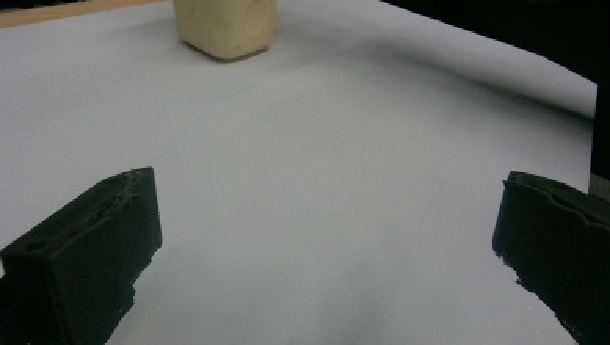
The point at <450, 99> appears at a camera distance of 0.355 meters.
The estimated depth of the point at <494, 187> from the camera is 0.259 meters.
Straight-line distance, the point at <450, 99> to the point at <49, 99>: 0.361 meters.
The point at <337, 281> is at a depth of 0.178 meters.
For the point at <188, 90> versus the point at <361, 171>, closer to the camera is the point at <361, 171>.
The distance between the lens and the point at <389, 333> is 0.163 meters.
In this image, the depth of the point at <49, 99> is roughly 0.250 meters.
